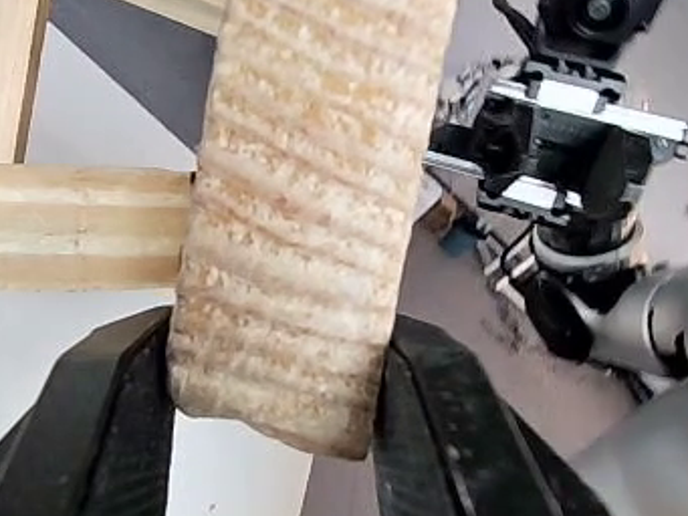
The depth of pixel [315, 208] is 0.085m.
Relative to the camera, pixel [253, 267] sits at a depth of 0.084m.
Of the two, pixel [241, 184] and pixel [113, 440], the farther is pixel [241, 184].
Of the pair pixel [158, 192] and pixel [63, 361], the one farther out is pixel [158, 192].
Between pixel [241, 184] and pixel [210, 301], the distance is 0.017m.
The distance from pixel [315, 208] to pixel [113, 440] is 0.040m.
